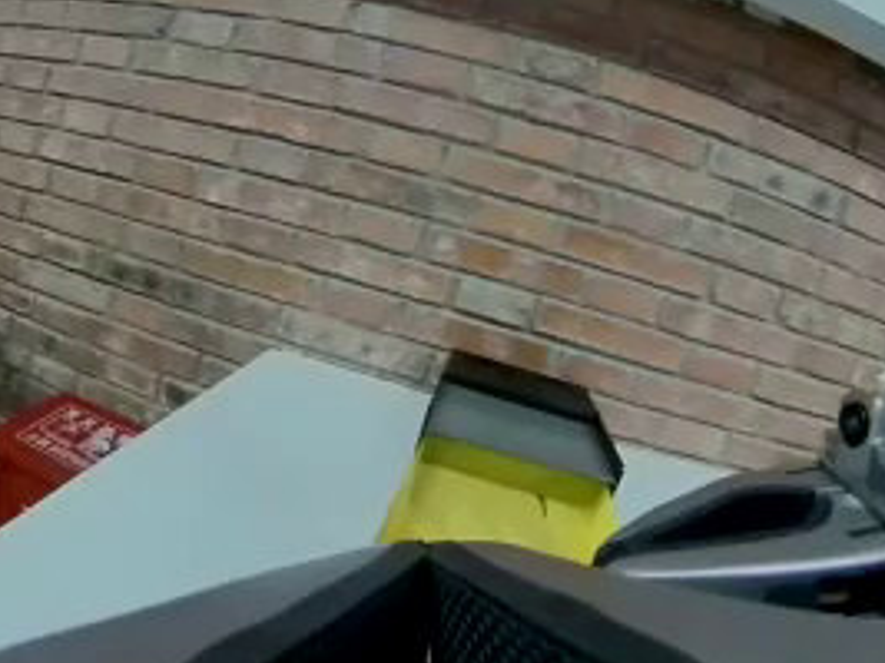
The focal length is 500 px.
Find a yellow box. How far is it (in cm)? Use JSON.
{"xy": [498, 502], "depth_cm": 47.4}
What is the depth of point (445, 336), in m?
0.729
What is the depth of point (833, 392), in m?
0.683
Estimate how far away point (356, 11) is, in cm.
67.2
